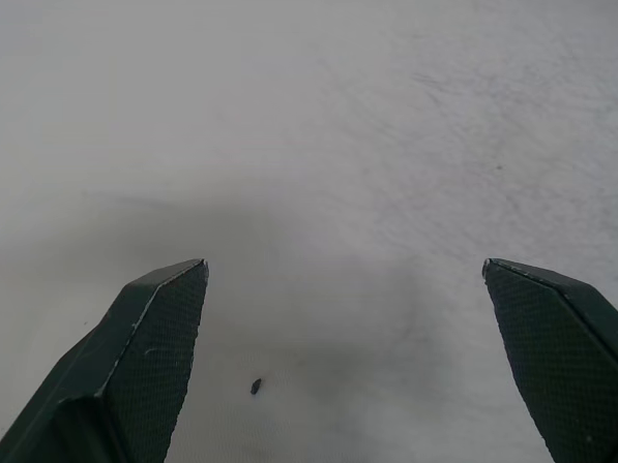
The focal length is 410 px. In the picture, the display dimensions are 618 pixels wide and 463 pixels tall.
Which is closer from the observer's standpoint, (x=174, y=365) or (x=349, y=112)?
(x=174, y=365)

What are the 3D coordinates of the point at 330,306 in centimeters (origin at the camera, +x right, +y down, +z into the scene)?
(0.7, 2.6, 14.0)

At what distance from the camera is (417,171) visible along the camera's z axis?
0.568 ft

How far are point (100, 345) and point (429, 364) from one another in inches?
3.98

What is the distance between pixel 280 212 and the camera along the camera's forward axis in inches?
6.38

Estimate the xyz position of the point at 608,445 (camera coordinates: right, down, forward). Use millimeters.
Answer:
(45, 32, 60)

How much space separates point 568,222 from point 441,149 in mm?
59

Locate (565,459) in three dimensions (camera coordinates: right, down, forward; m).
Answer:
(0.045, 0.040, 0.070)

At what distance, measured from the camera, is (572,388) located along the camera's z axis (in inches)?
2.68

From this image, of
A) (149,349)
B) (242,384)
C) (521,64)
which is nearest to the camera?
(149,349)

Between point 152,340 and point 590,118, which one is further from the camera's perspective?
point 590,118

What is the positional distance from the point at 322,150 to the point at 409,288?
0.071m

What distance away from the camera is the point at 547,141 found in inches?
7.23

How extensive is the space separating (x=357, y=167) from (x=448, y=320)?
0.072 m

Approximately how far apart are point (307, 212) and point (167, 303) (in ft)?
0.300

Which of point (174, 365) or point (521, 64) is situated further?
point (521, 64)

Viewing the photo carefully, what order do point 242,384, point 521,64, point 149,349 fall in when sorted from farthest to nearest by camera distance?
point 521,64 > point 242,384 > point 149,349

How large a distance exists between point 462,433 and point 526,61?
18.9 cm

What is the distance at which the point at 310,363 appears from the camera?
13.0cm

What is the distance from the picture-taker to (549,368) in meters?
0.075

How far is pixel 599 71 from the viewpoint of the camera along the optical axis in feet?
0.682

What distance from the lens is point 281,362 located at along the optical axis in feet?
0.426

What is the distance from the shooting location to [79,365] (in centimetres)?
5.9
